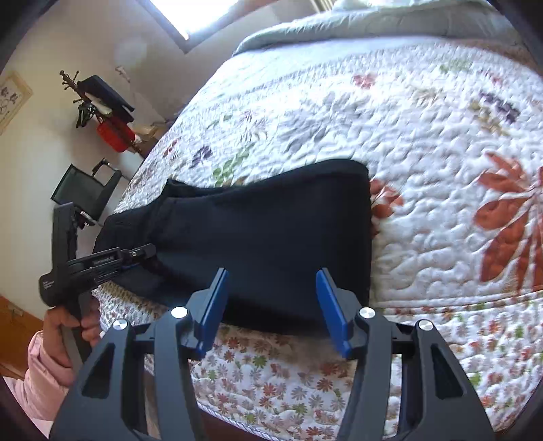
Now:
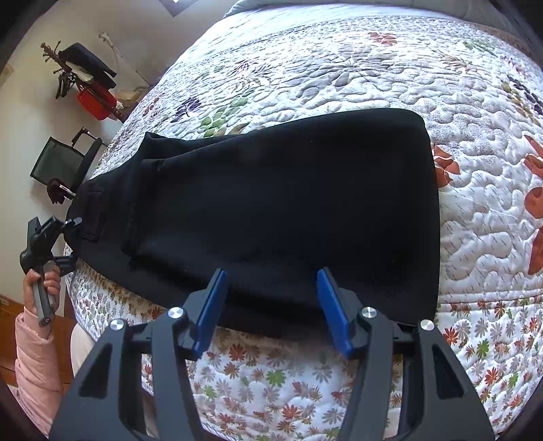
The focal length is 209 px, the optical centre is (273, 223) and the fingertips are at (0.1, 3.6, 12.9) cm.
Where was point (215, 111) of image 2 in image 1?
[224, 161]
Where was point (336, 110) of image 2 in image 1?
[311, 161]
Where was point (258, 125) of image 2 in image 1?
[255, 177]
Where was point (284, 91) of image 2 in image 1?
[276, 146]
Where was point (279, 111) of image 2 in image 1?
[271, 164]
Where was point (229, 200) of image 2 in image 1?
[231, 235]
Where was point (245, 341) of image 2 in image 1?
[239, 335]
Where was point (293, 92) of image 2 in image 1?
[282, 147]
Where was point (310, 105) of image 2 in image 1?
[293, 159]
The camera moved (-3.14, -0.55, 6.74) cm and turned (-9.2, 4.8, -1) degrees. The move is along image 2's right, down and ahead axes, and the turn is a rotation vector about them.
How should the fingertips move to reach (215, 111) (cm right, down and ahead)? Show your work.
In image 1: (224, 161)
Lens distortion: too large to triangulate
Depth ≈ 27.2 cm
Right of the camera ≈ -8.6 cm
Down from the camera ≈ -16.8 cm
From the fingertips = (right, down, depth) − fingertips = (-8.6, -16.8, 27.2) − (0.1, 3.6, 12.9) = (-8.7, -20.4, 14.3) cm
Would the fingertips close on that exact spot? no
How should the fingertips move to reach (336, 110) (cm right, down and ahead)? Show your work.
In image 1: (311, 161)
Lens distortion: too large to triangulate
Depth ≈ 17.7 cm
Right of the camera ≈ 6.2 cm
Down from the camera ≈ -11.1 cm
From the fingertips = (right, down, depth) − fingertips = (6.2, -11.1, 17.7) − (0.1, 3.6, 12.9) = (6.1, -14.7, 4.8) cm
Would the fingertips close on that exact spot? no
